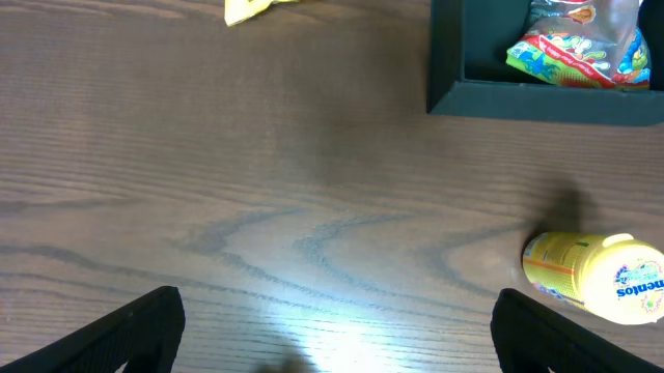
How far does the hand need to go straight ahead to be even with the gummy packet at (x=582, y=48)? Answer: Approx. 22.0 centimeters
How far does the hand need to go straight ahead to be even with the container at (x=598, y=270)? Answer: Approx. 9.8 centimeters
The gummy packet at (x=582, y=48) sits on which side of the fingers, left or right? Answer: Right
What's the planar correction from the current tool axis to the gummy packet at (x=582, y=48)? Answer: 20.0 centimeters right, 5.5 centimeters up
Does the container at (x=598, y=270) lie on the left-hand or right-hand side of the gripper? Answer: Right
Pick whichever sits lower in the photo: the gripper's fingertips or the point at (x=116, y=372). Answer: The point at (x=116, y=372)
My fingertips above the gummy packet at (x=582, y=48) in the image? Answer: No
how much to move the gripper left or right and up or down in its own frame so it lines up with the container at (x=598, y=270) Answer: 16.9 centimeters right, 7.0 centimeters down
